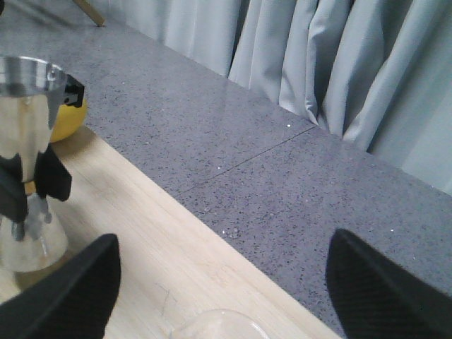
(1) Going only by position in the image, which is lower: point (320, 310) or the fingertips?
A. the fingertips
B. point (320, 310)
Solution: B
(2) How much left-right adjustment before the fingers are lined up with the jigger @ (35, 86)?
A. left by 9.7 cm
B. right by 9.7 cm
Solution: A
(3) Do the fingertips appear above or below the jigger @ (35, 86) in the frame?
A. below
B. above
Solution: A
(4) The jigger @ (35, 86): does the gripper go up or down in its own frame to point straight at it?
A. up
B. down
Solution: A
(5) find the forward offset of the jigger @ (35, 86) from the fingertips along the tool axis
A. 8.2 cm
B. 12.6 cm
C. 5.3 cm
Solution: A
